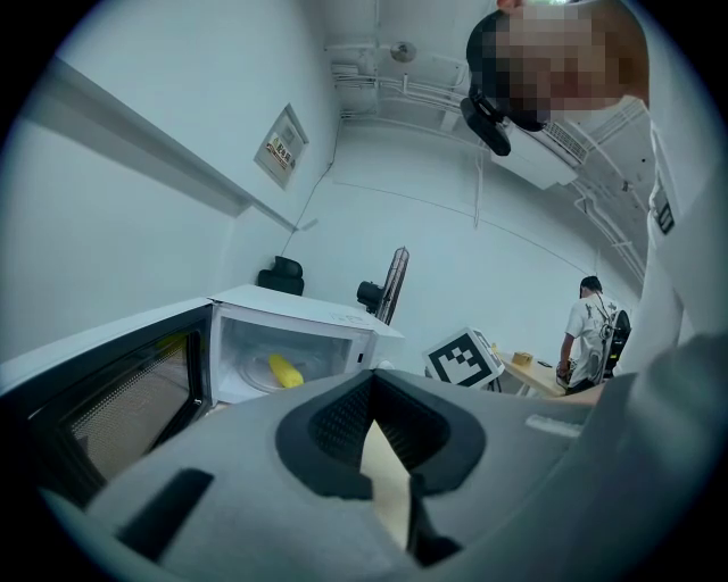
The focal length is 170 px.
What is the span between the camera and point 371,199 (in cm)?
167.1

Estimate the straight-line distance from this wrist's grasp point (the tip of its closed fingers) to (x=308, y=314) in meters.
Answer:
0.30

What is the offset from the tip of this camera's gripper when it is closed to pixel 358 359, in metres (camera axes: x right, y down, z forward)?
(-0.027, 0.116, 0.280)

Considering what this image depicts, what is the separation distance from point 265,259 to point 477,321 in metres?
2.12

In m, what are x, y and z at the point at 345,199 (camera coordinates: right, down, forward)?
(-0.228, -0.947, 1.689)

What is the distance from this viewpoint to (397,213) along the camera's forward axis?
1.65 meters

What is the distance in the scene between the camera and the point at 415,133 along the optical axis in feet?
5.26

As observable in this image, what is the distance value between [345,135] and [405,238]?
1.50 metres

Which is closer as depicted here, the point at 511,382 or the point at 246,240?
the point at 246,240

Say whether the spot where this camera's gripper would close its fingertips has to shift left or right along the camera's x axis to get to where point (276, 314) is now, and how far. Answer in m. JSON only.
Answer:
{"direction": "left", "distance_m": 0.182}

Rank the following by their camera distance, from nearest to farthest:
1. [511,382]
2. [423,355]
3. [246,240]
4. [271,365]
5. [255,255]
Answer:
[423,355]
[271,365]
[246,240]
[255,255]
[511,382]

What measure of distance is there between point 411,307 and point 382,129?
6.992ft

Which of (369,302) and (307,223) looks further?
(307,223)

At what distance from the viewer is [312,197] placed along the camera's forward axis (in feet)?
5.52

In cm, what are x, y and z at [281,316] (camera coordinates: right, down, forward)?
(-16.6, 5.4, 31.2)

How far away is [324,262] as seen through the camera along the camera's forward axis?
1.69 m

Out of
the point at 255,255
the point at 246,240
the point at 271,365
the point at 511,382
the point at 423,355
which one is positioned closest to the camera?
the point at 423,355

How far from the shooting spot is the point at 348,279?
66.09 inches

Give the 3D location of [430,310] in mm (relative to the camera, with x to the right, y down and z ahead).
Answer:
(626, 218, 1623)

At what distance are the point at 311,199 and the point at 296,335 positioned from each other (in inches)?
63.75

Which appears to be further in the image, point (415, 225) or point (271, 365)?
point (415, 225)

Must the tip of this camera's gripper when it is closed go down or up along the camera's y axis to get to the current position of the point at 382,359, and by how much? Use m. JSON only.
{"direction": "down", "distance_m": 0.111}

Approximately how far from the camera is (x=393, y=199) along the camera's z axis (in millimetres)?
1655

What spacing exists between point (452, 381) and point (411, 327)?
1.55 m

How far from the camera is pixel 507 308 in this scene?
157.1cm

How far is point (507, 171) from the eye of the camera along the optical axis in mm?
1547

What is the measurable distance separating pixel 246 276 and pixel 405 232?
1.48m
